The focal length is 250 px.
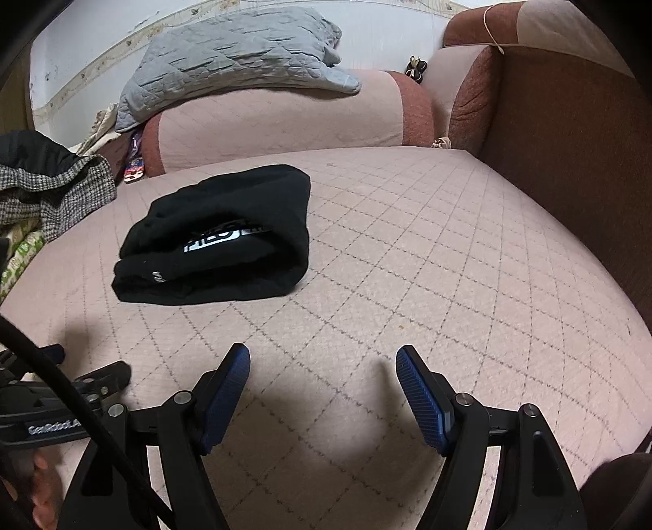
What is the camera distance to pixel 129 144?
0.469 meters

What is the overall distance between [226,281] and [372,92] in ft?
1.831

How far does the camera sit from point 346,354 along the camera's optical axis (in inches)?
5.78

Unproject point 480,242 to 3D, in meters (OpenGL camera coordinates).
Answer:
(0.164, 0.040, -0.222)

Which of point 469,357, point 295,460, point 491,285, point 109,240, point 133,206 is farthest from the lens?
point 133,206

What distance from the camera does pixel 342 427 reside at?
0.114m

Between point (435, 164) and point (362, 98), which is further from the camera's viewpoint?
point (362, 98)

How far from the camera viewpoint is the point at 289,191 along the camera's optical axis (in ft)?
0.673

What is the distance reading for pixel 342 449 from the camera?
0.105m

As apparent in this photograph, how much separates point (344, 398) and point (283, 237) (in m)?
0.102

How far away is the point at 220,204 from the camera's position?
5.85 inches

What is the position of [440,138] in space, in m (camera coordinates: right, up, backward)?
(0.308, 0.373, -0.526)

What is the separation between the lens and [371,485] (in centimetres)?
8.9

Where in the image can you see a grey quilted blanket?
(228, 53)

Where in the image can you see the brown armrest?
(571, 163)

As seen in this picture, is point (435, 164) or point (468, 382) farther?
point (435, 164)

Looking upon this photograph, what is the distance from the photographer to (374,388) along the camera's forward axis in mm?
128

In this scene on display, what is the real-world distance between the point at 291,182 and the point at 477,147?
0.612m

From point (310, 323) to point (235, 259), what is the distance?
0.065 meters
